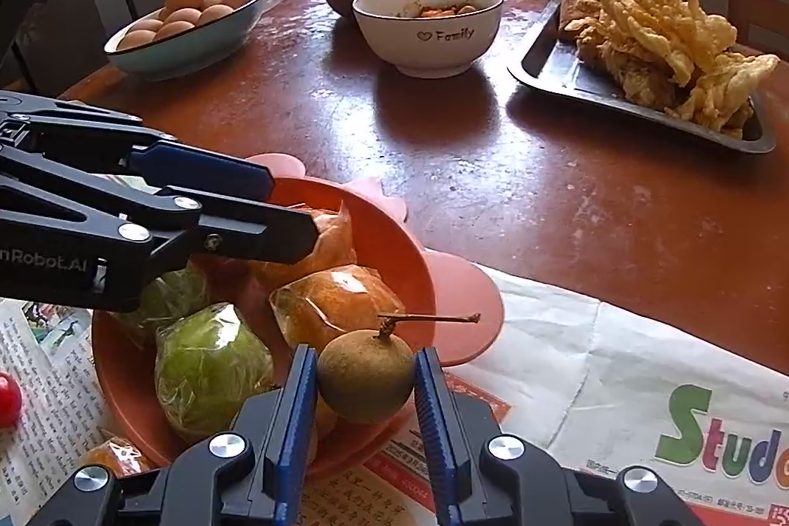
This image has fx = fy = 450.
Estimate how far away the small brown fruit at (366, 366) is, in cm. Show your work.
Physical span ≈ 2.5 cm
Endpoints: (366, 329), (366, 423)
Apparent span = 423 − 329 = 94 px
Distance from the camera = focal length × physical span / apparent span = 450 × 2.5 / 94 = 12.0 cm
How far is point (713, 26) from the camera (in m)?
0.223
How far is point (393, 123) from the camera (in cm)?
28.8
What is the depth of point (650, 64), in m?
0.257
